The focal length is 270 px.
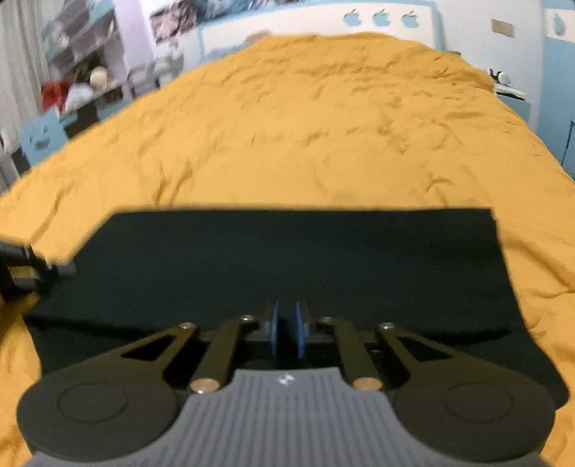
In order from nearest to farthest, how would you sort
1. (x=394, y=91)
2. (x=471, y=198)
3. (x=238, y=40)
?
(x=471, y=198) → (x=394, y=91) → (x=238, y=40)

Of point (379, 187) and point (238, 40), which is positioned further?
point (238, 40)

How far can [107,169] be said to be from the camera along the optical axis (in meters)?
0.531

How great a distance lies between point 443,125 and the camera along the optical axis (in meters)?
0.450

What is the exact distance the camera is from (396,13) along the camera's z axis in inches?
43.86

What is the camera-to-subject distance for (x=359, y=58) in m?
0.922

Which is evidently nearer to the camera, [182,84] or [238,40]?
[182,84]

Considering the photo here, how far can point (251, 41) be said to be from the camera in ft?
4.792

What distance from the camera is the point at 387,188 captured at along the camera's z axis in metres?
0.291

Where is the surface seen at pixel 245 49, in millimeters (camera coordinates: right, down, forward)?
(-207, -912, 1146)

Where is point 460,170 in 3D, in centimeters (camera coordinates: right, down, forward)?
(23.4, -8.7, 31.7)

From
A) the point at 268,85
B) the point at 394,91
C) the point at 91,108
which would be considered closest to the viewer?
the point at 394,91

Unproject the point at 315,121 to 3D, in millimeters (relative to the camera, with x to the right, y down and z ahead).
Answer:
(53, -213, 498)

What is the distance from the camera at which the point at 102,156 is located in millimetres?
625

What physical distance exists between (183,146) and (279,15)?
1.417 meters

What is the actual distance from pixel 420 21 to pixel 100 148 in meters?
1.679

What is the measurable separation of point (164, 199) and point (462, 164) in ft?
1.401

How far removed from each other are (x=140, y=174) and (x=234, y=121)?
0.261m

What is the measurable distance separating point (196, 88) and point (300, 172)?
92.2 cm

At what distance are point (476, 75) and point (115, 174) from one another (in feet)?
4.052

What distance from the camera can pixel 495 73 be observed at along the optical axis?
1027 millimetres

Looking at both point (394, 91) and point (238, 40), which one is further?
point (238, 40)

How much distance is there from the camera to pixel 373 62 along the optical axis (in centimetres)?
89.6
